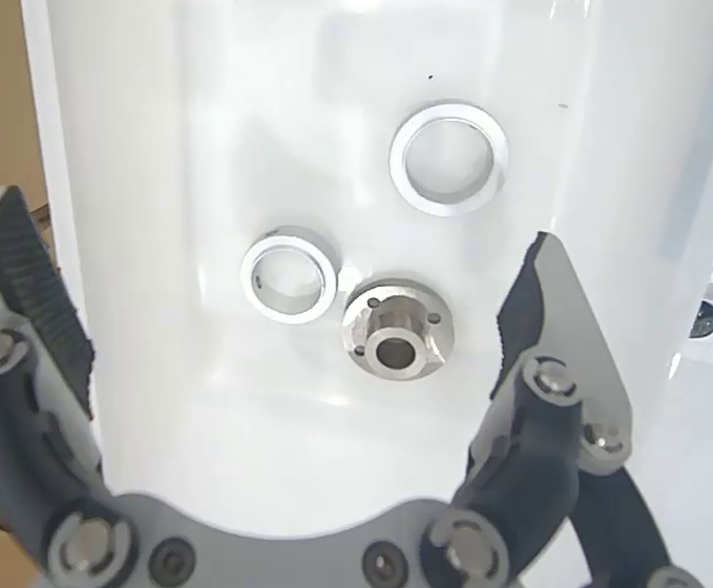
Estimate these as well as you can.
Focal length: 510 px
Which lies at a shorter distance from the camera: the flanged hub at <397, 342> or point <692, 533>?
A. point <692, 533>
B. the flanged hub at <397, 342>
B
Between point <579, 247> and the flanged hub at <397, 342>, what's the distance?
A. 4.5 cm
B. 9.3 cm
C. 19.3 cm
B
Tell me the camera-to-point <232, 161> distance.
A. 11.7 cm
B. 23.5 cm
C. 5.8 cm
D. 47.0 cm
B
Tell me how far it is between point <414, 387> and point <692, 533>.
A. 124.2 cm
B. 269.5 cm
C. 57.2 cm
A
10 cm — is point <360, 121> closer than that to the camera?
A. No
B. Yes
A
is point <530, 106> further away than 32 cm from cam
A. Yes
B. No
B
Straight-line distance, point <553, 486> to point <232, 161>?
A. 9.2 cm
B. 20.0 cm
B
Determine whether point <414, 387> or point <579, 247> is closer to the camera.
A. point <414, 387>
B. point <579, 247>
B
